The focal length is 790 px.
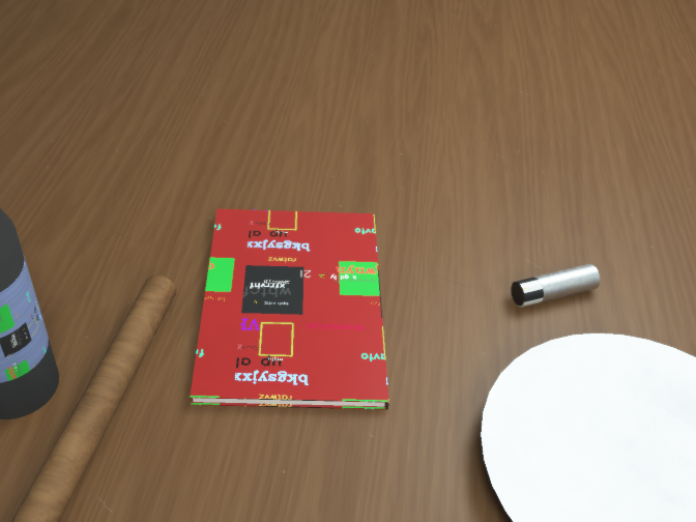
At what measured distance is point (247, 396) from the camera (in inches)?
21.41

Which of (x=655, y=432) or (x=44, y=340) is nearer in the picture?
(x=44, y=340)

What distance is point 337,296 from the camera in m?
0.62

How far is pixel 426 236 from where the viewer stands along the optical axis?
0.69m

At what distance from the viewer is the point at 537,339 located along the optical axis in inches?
24.13

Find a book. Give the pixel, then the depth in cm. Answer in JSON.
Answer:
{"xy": [292, 313], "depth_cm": 60.2}

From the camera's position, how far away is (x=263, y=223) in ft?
2.22

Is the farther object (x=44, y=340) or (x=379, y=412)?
(x=379, y=412)

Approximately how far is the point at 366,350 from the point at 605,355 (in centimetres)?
17.6

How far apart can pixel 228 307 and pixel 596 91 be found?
51.5cm

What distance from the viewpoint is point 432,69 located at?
898mm

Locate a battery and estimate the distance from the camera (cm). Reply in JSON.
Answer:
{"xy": [554, 285], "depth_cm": 63.0}

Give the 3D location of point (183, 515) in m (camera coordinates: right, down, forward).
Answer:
(-0.102, 0.158, 0.487)

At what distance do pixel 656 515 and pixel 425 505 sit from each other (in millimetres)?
146

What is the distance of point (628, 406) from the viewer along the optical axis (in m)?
0.57

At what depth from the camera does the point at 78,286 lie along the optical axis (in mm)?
620

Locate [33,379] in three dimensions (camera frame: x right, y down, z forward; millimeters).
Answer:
(-209, 79, 516)

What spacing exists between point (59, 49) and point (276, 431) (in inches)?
22.41
